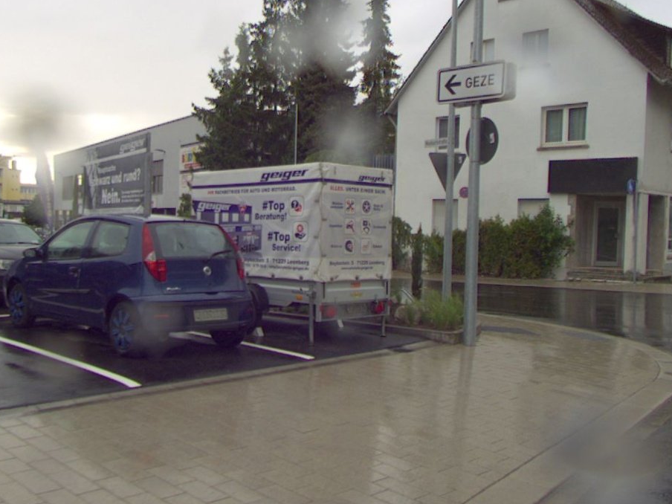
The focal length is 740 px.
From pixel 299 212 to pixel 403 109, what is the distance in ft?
75.1

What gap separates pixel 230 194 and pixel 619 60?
782 inches

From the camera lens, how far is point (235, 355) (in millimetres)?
7816

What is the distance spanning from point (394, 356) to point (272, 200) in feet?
8.19

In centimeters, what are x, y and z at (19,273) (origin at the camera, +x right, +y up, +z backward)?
(-400, -26, -887)

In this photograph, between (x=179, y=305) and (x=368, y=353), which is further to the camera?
(x=368, y=353)

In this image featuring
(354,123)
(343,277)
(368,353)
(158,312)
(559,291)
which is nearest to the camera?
(158,312)

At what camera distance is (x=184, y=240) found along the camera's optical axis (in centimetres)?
900

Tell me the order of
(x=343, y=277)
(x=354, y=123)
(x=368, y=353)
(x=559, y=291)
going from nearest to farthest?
(x=368, y=353) → (x=343, y=277) → (x=559, y=291) → (x=354, y=123)

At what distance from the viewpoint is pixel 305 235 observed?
912 centimetres

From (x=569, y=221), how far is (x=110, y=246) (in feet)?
71.7

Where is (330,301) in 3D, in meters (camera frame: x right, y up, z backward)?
(-0.09, -0.58, -9.08)

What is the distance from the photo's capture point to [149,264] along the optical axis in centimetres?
736

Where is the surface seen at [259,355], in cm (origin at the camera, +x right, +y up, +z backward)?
(-83, -107, -788)

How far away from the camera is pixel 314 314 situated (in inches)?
353

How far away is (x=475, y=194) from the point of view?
28738 mm

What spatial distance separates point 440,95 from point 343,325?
10.8 feet

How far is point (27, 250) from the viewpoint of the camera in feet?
28.0

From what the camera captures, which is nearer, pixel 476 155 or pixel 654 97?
pixel 654 97

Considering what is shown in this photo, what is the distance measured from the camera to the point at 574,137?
2709 cm

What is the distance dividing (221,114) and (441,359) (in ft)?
114

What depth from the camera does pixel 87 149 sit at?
14964mm

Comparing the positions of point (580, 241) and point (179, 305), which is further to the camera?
point (580, 241)
